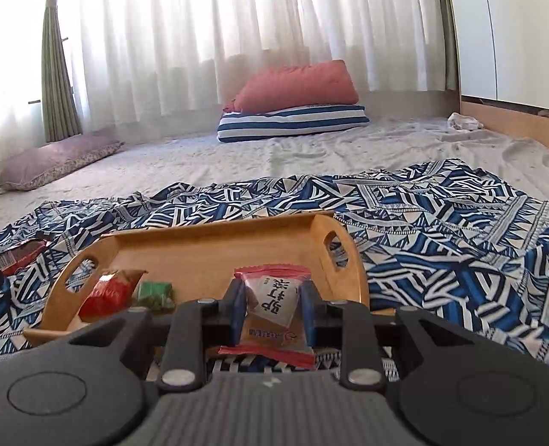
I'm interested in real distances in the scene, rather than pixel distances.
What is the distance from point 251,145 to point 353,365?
119.6 cm

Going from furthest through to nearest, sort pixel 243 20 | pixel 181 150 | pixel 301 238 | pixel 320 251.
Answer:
pixel 243 20, pixel 181 150, pixel 301 238, pixel 320 251

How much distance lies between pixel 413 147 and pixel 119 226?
82.9 cm

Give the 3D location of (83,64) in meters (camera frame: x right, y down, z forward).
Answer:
(-1.137, -0.928, 1.476)

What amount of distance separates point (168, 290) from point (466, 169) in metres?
0.653

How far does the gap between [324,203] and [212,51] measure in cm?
133.9

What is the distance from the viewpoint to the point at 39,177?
1.107 m

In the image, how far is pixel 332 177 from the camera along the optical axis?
648mm

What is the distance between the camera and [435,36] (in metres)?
1.376

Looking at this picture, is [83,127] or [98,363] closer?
[98,363]

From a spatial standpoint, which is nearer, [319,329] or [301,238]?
[319,329]

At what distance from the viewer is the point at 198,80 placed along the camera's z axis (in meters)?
1.560

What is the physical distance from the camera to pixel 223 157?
103.8 centimetres

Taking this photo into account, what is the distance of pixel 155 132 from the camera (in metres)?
1.676

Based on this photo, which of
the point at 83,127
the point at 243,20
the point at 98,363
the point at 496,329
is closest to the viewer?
the point at 98,363

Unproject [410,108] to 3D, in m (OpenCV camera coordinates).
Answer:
(0.748, -0.623, 1.559)

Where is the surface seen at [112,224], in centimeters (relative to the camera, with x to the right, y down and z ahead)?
(-31.6, 0.6, 56.7)

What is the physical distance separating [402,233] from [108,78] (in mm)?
1791

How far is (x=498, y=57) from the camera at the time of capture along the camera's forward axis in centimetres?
90.6

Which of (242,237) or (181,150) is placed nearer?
(242,237)

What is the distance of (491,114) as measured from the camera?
1098 mm

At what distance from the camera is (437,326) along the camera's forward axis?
0.075m

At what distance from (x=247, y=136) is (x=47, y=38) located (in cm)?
138.9
